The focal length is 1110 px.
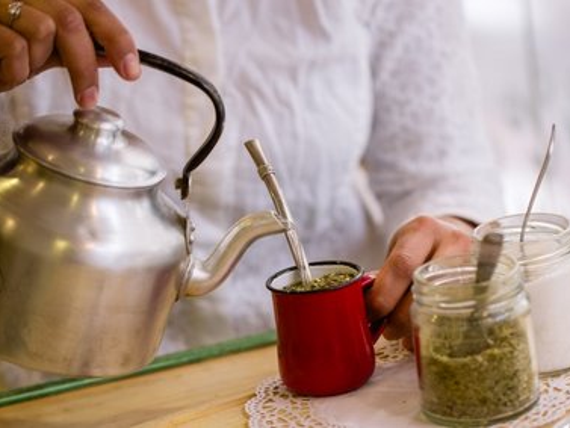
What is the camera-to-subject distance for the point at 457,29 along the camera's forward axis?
59.6 inches

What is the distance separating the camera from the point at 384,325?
3.24ft

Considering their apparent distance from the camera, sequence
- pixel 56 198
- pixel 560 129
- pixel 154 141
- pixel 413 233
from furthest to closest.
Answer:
pixel 560 129 → pixel 154 141 → pixel 413 233 → pixel 56 198

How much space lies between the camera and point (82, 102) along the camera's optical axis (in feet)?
2.96

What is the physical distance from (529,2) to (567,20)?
0.11 metres

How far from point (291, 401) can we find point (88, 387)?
0.24 m

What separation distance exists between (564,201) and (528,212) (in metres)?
1.82

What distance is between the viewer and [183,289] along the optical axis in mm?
914

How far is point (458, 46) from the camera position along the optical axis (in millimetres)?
1510

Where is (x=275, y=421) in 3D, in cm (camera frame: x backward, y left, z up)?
(-91, 1, -17)

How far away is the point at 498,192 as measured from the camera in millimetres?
1491

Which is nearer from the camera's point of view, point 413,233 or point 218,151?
point 413,233

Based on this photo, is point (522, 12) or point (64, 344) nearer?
point (64, 344)

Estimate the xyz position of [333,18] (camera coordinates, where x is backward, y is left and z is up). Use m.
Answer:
(-1.40, -0.06, 0.25)

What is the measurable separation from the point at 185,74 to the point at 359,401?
304 millimetres

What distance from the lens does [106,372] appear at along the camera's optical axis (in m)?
0.89

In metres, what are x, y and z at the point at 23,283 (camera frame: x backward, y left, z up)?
(-0.83, 0.19, -0.05)

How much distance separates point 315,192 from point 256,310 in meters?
0.17

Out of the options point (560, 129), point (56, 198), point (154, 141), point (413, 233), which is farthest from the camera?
point (560, 129)

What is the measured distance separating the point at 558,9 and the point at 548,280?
192cm

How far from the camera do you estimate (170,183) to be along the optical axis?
136cm

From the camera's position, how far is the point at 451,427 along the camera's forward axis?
0.84 metres

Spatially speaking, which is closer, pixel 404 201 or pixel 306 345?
pixel 306 345
